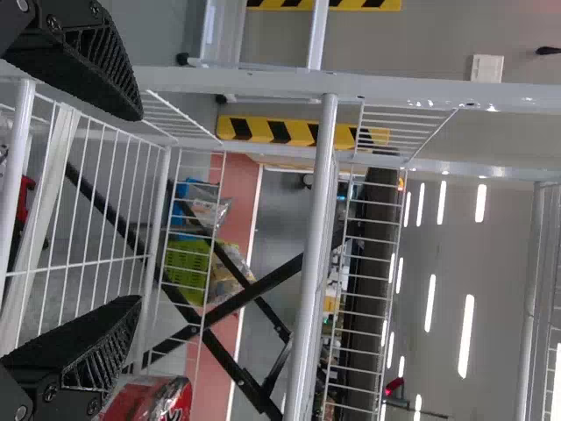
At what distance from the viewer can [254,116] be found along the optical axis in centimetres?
162.4

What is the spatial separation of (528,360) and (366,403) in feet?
0.718

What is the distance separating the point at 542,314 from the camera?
0.446 meters

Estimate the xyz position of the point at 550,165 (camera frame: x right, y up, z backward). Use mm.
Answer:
(1135, 176, -1427)

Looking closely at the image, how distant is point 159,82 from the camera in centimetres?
28.3

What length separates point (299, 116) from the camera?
5.178 feet

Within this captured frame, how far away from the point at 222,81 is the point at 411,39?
4.957ft

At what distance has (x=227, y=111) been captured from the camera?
1.656 meters

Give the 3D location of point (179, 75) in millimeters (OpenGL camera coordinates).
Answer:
(-82, 108, -280)

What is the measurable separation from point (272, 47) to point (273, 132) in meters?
0.410

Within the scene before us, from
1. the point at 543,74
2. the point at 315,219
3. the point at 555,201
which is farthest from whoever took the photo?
the point at 543,74

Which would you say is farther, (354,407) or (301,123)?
(301,123)

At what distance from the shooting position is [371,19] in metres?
1.539

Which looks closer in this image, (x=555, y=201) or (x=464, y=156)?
(x=555, y=201)

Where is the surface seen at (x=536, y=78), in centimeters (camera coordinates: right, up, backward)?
(104.2, 52.2, -138.2)

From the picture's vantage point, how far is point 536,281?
44.7cm

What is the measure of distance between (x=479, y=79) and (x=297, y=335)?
5.134 ft

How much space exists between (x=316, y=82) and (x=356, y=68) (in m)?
1.416

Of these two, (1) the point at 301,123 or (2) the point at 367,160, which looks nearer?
(2) the point at 367,160

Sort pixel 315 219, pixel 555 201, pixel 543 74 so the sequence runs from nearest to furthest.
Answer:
pixel 315 219
pixel 555 201
pixel 543 74

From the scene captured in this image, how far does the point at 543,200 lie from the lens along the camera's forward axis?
0.452 meters

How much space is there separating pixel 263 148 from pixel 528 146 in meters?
1.339

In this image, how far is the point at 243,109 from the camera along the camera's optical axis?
1640mm
